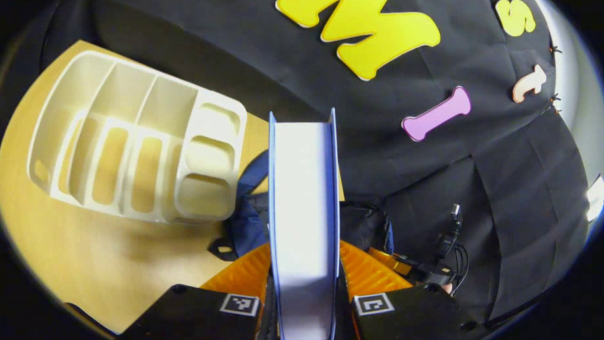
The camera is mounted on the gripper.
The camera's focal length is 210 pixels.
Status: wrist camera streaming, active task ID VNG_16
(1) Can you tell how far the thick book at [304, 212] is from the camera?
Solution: 112 millimetres
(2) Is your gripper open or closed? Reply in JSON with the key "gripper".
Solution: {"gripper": "open"}
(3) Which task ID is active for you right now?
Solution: VNG_16
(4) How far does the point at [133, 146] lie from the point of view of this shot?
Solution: 307 millimetres
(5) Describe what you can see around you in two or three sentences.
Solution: A tall pale object with blue edges, which looks like a book or box, is in front of me between my orange and black fingers. To the left is a cream-coloured tray with compartments on a light wood-coloured surface. Black fabric covers the area to the right, with yellow, purple and peach letter-like shapes and some black cables on it.
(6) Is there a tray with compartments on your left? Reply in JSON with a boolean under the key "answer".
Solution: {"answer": true}
